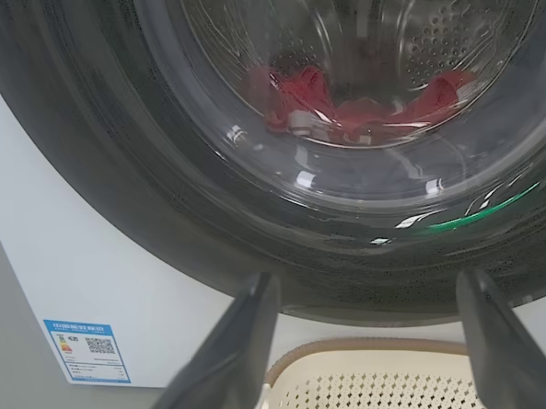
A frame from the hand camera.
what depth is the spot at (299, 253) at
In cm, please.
About 38.4 centimetres from the camera.
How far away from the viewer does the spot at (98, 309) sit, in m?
It's about 0.504 metres away.
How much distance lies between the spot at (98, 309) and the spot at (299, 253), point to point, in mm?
Around 246 millimetres, point to point.
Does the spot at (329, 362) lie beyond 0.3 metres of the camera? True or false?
true
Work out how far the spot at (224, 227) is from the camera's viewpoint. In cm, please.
Roughly 37.9 centimetres from the viewpoint.
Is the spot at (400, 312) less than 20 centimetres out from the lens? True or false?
false
